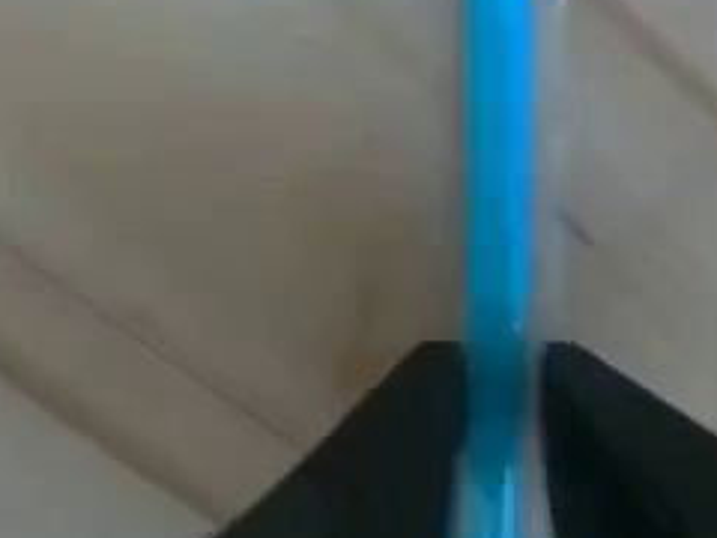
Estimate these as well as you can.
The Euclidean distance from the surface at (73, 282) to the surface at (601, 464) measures 2 in.
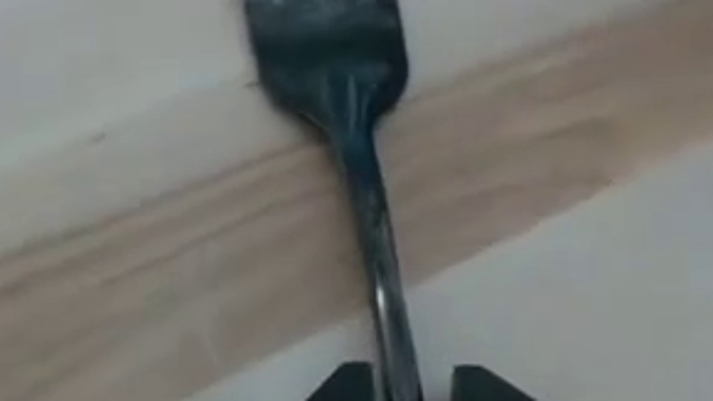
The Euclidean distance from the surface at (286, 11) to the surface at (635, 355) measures 3 in.
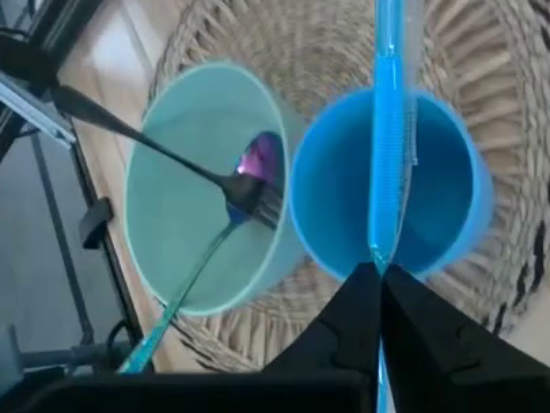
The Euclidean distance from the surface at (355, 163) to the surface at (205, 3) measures 11 in.
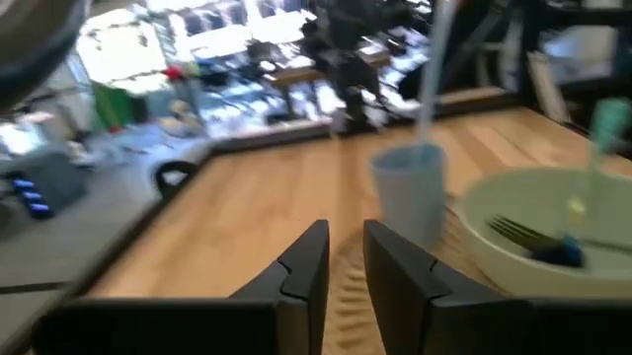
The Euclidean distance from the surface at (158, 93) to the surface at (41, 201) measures 85 in.
